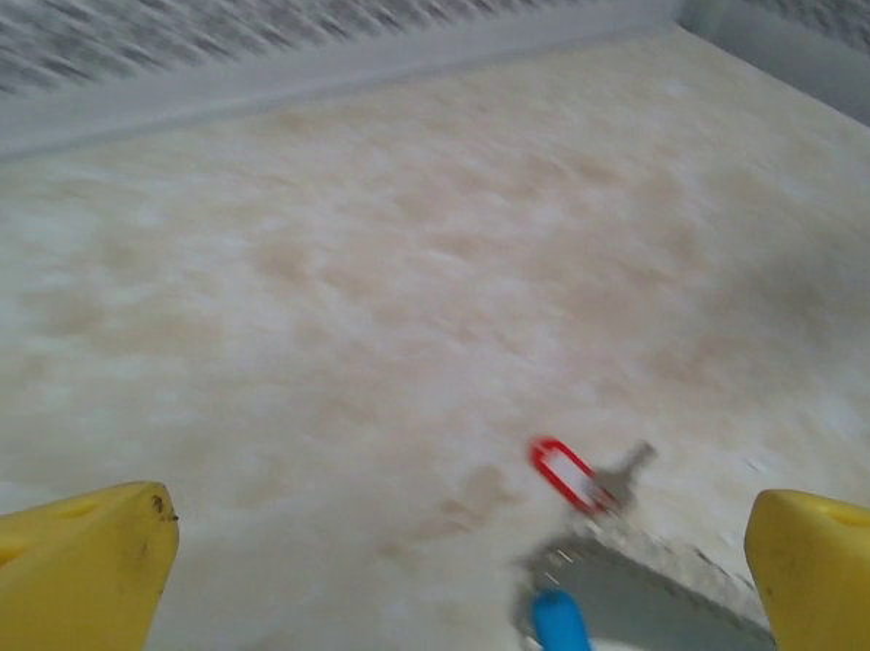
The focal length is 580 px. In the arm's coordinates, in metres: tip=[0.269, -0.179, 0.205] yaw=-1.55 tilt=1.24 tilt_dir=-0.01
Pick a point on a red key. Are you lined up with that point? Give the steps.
Red key: at (566, 474)
Going straight down, the gripper lands: below the picture
Offset right in the picture ≈ 0.074 m
Offset up in the picture ≈ 0.112 m
Picture right, in the arm's axes = (cos(yaw), sin(yaw)) = (cos(-1.55), sin(-1.55)) = (0.021, -1.000)
Picture up, in the arm's axes = (-sin(yaw), cos(yaw)) = (1.000, 0.021)
Move = offset right × picture right + offset up × picture up = 0.074 × (0.021, -1.000) + 0.112 × (1.000, 0.021) = (0.114, -0.072) m
Goal = tip + move = (0.269, -0.179) + (0.114, -0.072) = (0.383, -0.251) m
Length of the move = √(0.114² + (-0.072)²) = 0.135 m
Lined up (within 0.02 m)? 0.135 ≥ 0.02, so no
